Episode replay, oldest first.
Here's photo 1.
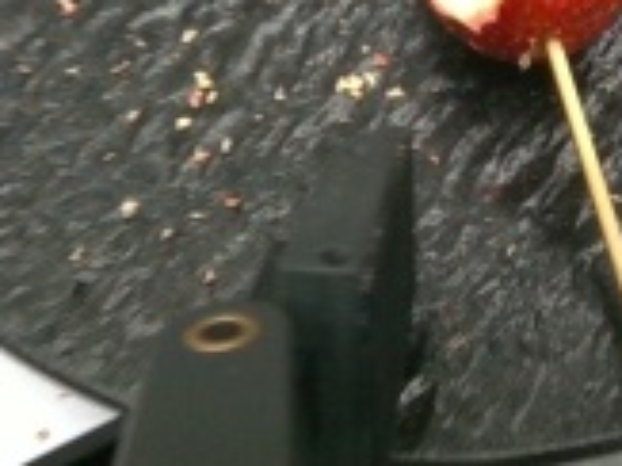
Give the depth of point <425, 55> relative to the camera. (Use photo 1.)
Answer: 129 millimeters.
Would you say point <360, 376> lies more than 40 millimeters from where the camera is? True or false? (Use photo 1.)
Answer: True.
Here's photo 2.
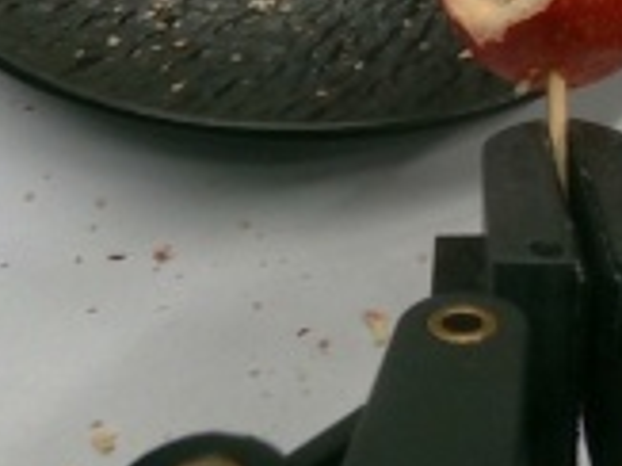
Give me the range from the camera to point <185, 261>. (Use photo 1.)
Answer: 120 millimeters.
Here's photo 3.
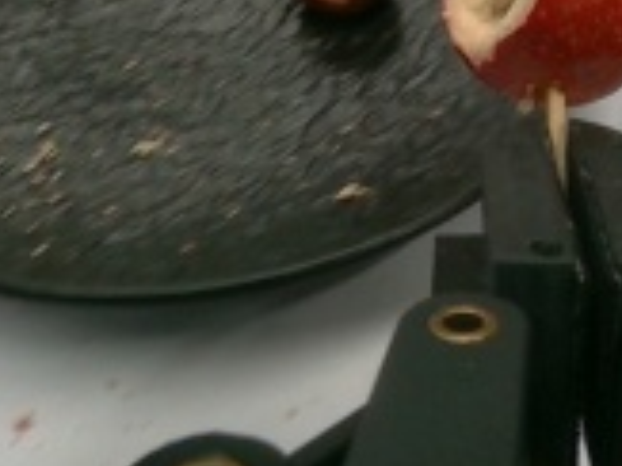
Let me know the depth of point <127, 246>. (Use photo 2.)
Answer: 180 millimeters.
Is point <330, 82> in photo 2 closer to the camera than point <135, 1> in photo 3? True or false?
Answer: True.
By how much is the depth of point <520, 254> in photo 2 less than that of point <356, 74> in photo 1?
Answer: 52 millimeters.
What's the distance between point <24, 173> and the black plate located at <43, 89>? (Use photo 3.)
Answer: 33 millimeters.
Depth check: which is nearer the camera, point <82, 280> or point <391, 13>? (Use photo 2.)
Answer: Point <82, 280>.
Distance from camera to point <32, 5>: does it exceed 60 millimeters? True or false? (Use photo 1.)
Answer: True.
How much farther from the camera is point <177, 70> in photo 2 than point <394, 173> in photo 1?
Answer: 96 millimeters.
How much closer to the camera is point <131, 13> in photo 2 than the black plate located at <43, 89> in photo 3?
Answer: 31 millimeters.
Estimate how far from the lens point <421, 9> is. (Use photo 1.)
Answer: 131 millimeters.
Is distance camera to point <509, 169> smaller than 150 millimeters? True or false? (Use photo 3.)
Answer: True.
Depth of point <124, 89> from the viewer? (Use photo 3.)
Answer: 232 millimeters.
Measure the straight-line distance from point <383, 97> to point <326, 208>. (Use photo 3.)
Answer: 46 millimeters.
